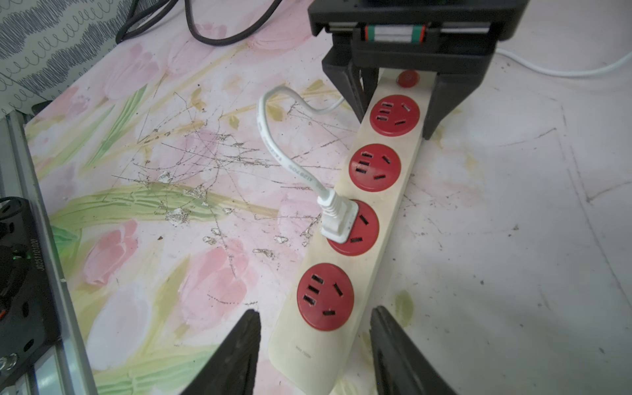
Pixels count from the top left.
The flowered mat near <205, 273> is at a depth of 205 millimetres.
The power strip near <372, 196> is at a depth of 160 millimetres.
The surface at <193, 373> is at a depth of 178 millimetres.
The surface at <66, 32> is at a depth of 387 millimetres.
The surface at <53, 381> is at a depth of 201 millimetres.
The surface at <567, 240> is at a depth of 152 millimetres.
Between the surface at <133, 329> and the surface at <350, 83>, the one that comes first in depth is the surface at <350, 83>.
As far as I can tell, the surface at <202, 72> is 311 millimetres from the camera.
